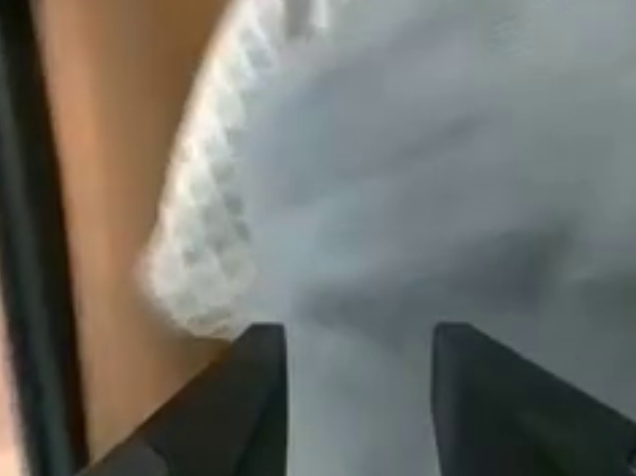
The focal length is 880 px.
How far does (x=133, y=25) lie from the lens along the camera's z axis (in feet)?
0.762

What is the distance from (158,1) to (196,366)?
104mm

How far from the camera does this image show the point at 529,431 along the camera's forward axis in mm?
76

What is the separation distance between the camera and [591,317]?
13.1 cm

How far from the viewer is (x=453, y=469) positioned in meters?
0.097

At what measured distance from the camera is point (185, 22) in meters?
0.246

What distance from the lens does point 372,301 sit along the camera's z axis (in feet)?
0.474

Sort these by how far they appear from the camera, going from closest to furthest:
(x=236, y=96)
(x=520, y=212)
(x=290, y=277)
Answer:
(x=520, y=212) < (x=290, y=277) < (x=236, y=96)

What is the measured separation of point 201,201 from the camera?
192 mm

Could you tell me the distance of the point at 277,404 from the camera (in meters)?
0.086

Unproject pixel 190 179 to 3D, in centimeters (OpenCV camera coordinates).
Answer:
(-2.9, -1.3, 19.8)

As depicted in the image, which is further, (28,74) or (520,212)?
(28,74)

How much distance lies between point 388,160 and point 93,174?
0.098 m

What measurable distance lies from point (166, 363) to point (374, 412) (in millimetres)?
69

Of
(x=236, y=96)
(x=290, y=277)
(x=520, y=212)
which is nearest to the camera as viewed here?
(x=520, y=212)

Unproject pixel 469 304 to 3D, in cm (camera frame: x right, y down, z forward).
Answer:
(2.3, 1.0, 13.7)

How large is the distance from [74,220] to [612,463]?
0.538ft

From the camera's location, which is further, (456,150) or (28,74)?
(28,74)

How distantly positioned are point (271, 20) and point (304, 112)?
67 millimetres

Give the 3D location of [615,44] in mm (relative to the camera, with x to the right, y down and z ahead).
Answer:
(42, -28, 125)

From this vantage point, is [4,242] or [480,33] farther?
[4,242]

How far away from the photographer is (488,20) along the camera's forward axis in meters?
0.132

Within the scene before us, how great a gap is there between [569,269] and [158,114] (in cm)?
13.3
